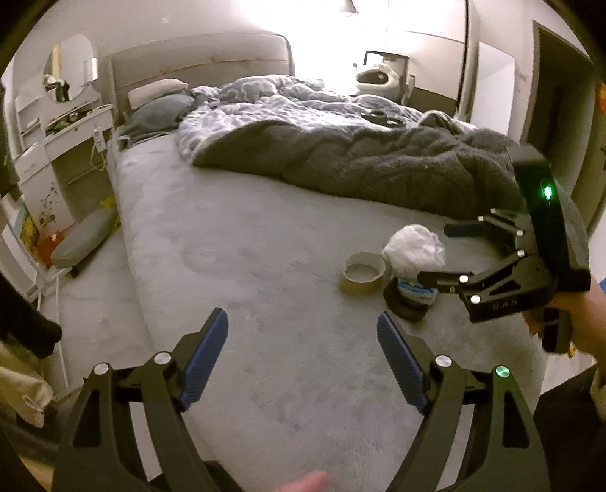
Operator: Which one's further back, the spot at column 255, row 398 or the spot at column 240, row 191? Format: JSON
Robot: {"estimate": "spot at column 240, row 191"}
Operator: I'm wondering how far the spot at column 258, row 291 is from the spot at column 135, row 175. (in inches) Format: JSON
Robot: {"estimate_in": 20.9}
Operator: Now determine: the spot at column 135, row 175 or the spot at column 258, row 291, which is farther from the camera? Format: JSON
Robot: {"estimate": "spot at column 135, row 175"}
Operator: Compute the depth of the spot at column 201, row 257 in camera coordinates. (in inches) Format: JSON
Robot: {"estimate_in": 10.8}
